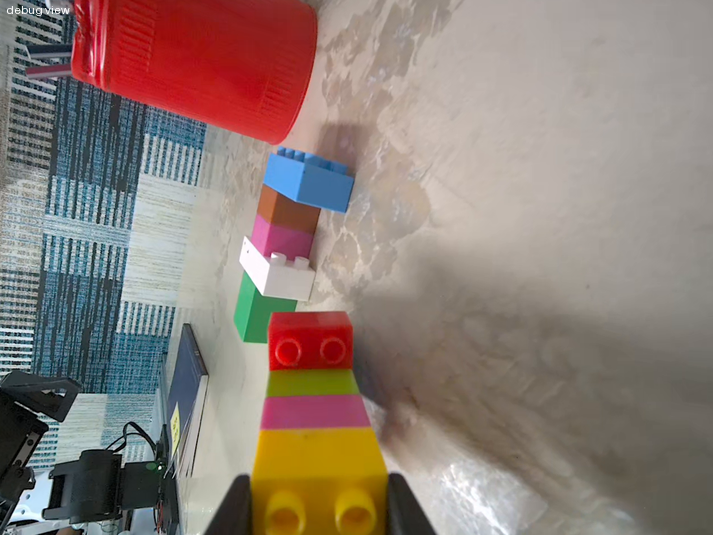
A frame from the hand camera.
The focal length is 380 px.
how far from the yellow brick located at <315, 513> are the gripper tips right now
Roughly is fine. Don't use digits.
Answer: fourteen millimetres
